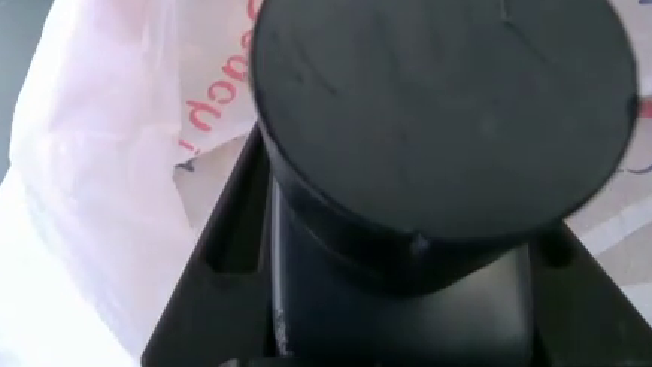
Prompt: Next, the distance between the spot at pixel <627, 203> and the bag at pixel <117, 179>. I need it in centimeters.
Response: 19.1cm

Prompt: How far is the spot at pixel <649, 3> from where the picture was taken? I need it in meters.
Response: 0.206m

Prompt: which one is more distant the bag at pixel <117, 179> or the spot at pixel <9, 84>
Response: the spot at pixel <9, 84>

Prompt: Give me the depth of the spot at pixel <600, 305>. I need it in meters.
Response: 0.078m

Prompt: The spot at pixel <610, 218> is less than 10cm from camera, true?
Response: no

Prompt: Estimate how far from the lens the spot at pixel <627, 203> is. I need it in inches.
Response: 7.8in

